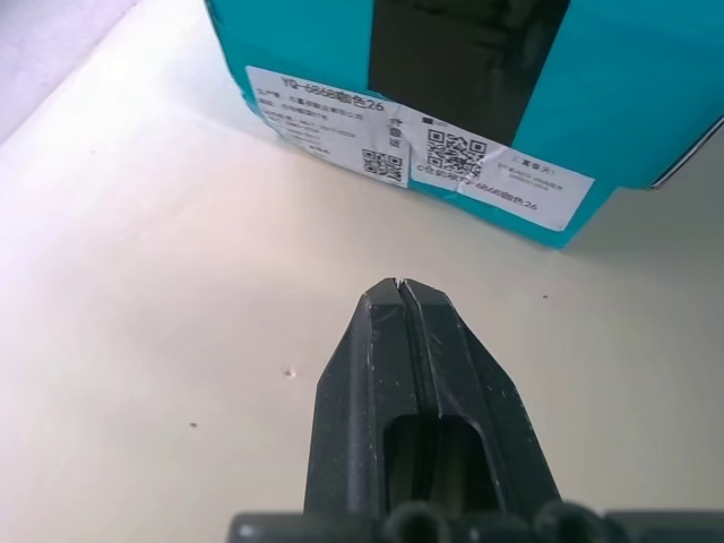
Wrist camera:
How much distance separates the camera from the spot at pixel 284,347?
Close to 14.4 centimeters.
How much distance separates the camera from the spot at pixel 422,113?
Close to 12.6 centimeters.
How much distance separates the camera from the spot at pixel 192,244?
Close to 15.8 centimeters.
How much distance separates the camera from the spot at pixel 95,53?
Close to 19.5 centimeters.
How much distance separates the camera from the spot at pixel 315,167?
Close to 16.8 centimeters.
